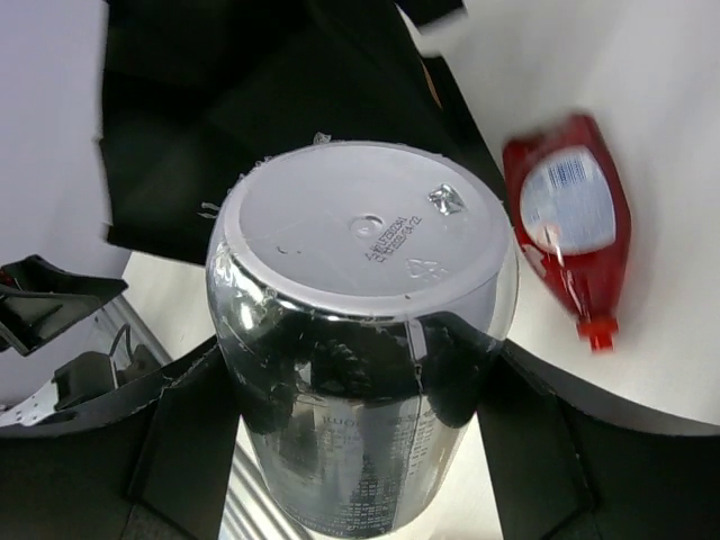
[request] Depth to the silver tube seen at (360,338), please.
[reply] 8.2 centimetres
[request] Is the separation between the spot at pixel (10,129) and the camera under 100 centimetres? Yes or no?
[reply] yes
[request] Find the depth of the spot at pixel (530,29).
[reply] 47.1 centimetres
[request] distance from the spot at pixel (111,375) to the silver tube seen at (360,338)?
[reply] 70.6 centimetres
[request] For this image, determine the depth of the spot at pixel (609,38).
[reply] 42.0 centimetres
[request] Length of the straight line joining the spot at pixel (609,38) and the spot at pixel (678,304)?
[reply] 26.2 centimetres
